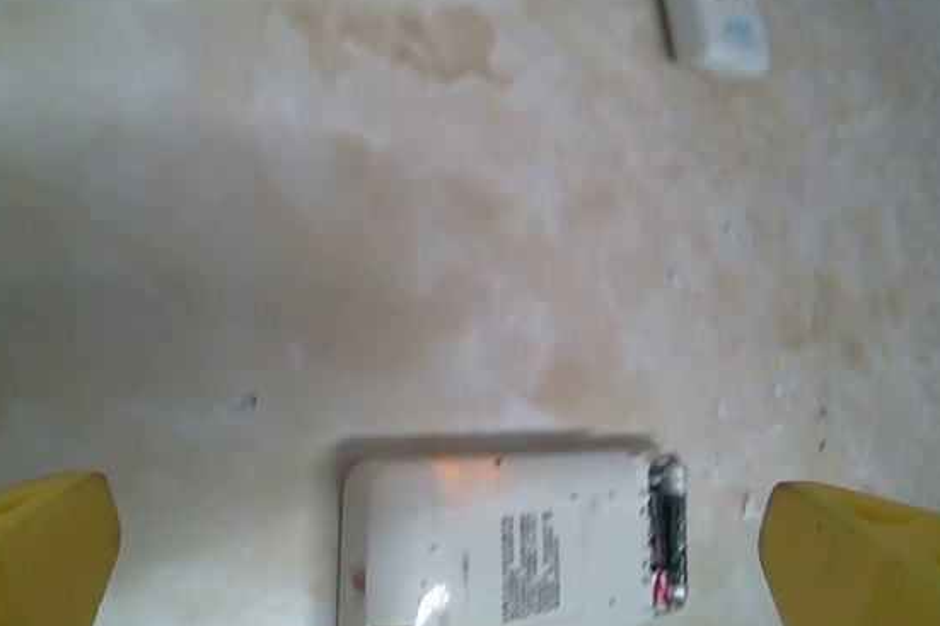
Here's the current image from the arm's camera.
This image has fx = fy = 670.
[request] Would you need to add to the dark battery at x=671, y=531's x-coordinate to reach the centre's x?
[reply] No
[request] From the camera's view, which side of the white remote faces away from the dark battery at x=671, y=531, right or left, so a sideways reach there won't hit the dark battery at x=671, y=531?
[reply] Left
